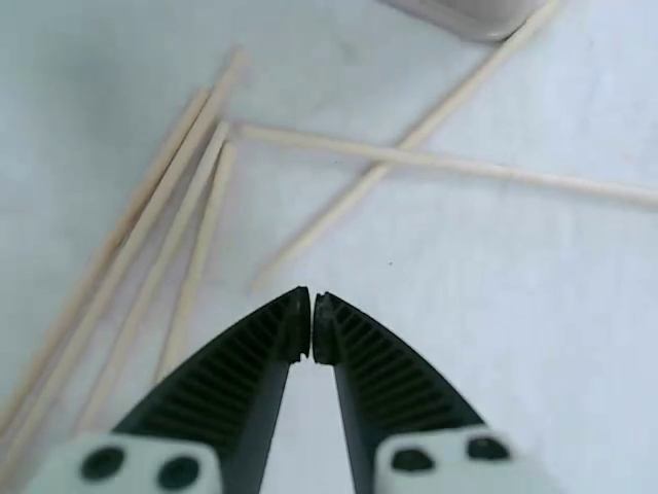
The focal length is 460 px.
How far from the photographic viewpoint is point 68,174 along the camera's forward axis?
184 millimetres

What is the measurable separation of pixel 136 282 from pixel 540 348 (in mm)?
157

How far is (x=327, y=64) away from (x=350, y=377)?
0.447ft

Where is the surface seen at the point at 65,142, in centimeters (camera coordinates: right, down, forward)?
(-10.9, -4.2, 18.6)

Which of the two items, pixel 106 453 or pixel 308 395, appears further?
pixel 308 395

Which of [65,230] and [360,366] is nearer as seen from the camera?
[360,366]

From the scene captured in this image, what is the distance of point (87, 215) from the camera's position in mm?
183

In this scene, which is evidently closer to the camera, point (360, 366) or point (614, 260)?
point (360, 366)

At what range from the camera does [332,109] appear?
186 mm

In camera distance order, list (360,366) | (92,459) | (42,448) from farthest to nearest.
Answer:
1. (42,448)
2. (360,366)
3. (92,459)

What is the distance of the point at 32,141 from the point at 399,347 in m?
0.171

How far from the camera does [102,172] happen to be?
0.184 metres

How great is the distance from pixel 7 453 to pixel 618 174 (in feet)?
0.848

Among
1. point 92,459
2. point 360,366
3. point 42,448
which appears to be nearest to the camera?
point 92,459

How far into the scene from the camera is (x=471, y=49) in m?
0.188

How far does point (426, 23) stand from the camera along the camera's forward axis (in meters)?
0.189

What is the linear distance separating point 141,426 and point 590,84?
0.197 metres

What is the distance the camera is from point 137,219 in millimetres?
182

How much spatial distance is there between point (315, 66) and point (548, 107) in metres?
0.095

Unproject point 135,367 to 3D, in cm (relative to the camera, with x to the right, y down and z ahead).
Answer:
(-7.7, 4.6, 17.7)

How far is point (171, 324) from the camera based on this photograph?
0.178 m

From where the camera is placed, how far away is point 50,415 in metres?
0.175

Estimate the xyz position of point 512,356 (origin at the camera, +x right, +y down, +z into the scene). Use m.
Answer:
(0.066, 0.041, 0.176)
